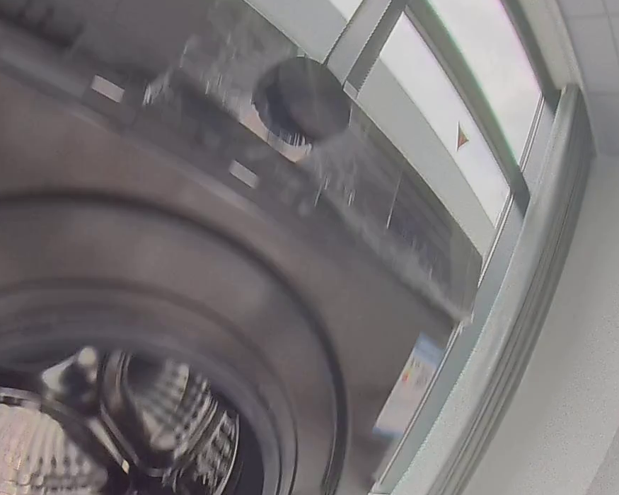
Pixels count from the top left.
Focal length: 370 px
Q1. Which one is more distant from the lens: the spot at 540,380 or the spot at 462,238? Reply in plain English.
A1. the spot at 540,380

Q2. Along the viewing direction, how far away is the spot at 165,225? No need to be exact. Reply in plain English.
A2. Estimated at 0.2 m.

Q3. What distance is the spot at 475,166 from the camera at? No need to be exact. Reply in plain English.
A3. Somewhere near 1.8 m.

